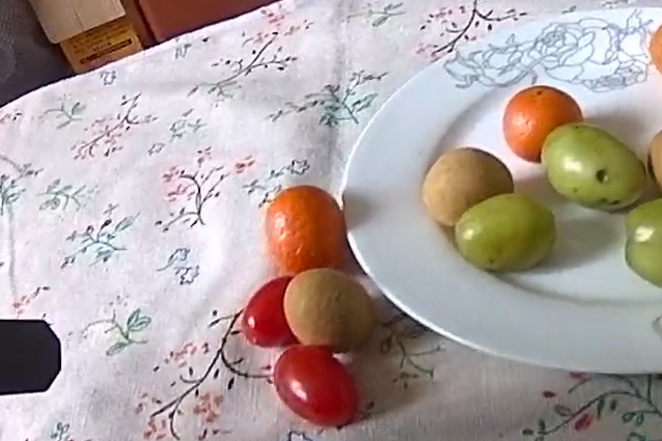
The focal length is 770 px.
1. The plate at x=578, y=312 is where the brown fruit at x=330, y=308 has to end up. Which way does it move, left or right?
Right
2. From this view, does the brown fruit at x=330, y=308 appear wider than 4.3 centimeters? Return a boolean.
False
